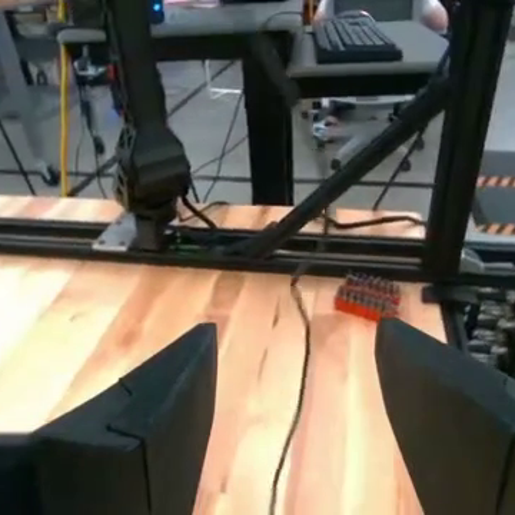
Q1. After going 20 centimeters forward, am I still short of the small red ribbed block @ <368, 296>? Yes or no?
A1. Yes

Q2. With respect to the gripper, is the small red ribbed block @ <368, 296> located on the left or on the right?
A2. Right

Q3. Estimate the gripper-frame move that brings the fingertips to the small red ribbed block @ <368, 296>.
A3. Right 11.1 centimeters, down 16.0 centimeters, forward 38.1 centimeters

